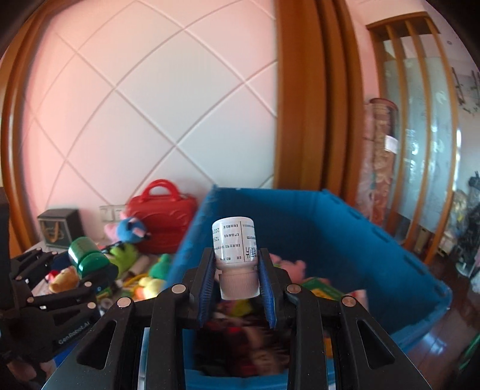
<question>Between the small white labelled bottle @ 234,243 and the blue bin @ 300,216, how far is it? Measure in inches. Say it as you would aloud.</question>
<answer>Twenty-two inches.</answer>
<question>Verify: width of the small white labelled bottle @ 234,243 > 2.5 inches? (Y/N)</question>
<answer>N.</answer>
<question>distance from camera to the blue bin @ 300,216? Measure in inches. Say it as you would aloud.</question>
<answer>Twenty-five inches.</answer>
